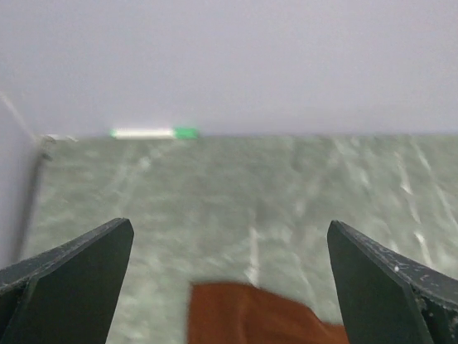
**Question:** How far is the rust-brown towel located at x=260, y=339 from the end of the gripper fingers?
**Answer:** 294 mm

